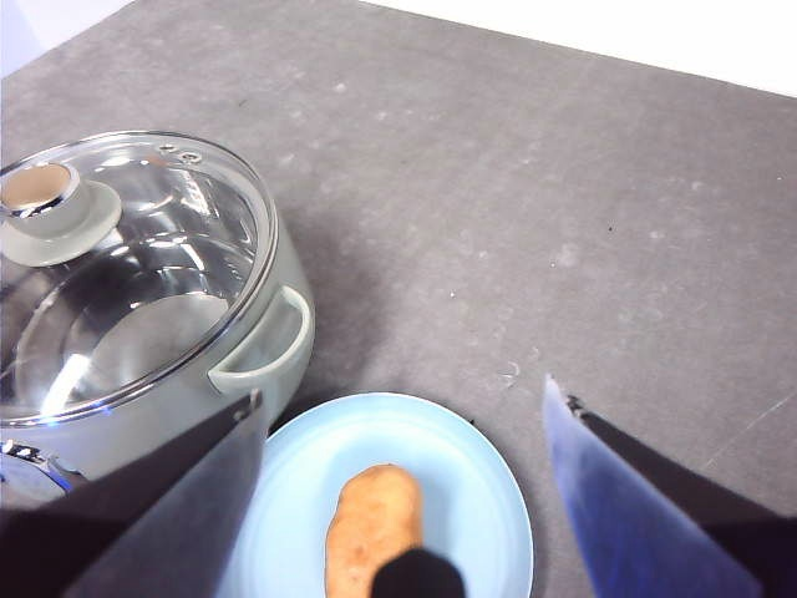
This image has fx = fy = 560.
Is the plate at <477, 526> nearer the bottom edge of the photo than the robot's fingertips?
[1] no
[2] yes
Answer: [2]
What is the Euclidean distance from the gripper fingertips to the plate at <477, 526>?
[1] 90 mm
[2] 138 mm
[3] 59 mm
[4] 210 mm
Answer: [3]
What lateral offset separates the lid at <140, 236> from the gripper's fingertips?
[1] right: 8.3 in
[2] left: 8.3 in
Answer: [2]
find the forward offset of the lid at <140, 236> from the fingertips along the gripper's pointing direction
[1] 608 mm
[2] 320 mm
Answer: [2]
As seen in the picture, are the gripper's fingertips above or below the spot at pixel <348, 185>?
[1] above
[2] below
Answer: [2]
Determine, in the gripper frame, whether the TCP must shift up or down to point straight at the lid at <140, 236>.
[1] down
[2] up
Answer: [1]
